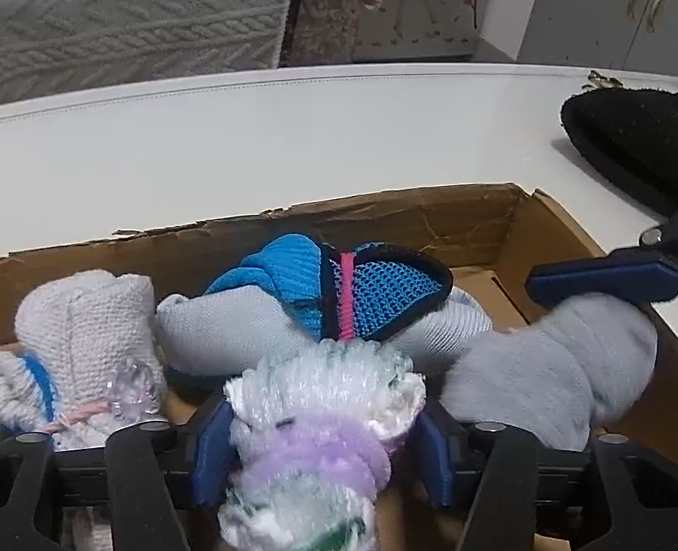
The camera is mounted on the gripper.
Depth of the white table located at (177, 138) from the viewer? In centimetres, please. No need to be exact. roughly 29 centimetres
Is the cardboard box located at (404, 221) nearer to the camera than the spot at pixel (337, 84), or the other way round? the cardboard box located at (404, 221)
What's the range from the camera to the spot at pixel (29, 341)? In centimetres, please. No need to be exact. roughly 13 centimetres
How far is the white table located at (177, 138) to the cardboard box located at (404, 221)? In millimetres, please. roughly 150 millimetres
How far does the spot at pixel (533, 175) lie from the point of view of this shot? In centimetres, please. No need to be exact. roughly 32 centimetres
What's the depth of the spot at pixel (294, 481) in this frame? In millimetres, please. roughly 110 millimetres
